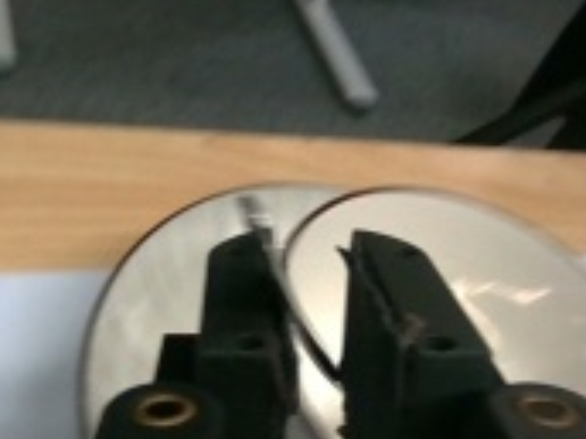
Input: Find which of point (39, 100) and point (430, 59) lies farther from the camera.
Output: point (430, 59)
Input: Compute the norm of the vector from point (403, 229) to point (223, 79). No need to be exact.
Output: ~1.3 m
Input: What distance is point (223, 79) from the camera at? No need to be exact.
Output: ~1.5 m
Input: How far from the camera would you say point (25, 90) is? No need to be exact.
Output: ~1.2 m
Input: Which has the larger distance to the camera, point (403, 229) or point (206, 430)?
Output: point (403, 229)
